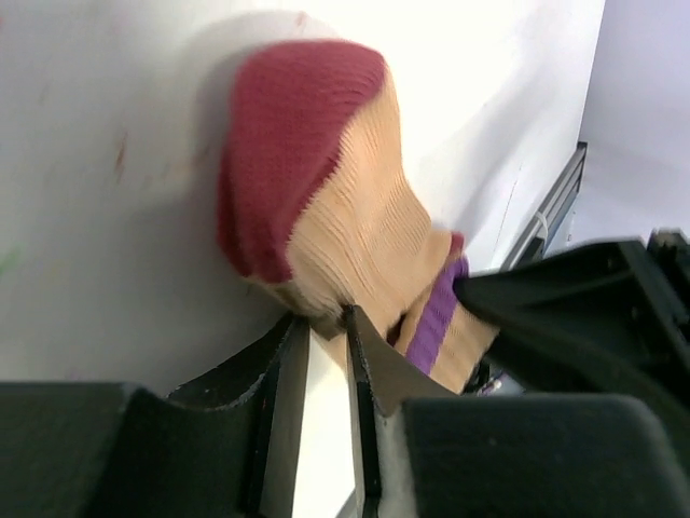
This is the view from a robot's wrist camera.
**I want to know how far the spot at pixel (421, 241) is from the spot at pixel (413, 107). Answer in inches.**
Approx. 2.2 in

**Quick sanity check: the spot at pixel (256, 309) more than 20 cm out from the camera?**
No

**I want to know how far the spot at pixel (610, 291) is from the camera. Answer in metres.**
Approx. 0.176 m

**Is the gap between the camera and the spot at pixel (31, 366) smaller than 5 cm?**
No

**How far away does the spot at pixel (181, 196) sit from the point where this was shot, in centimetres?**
Approx. 10.1 cm

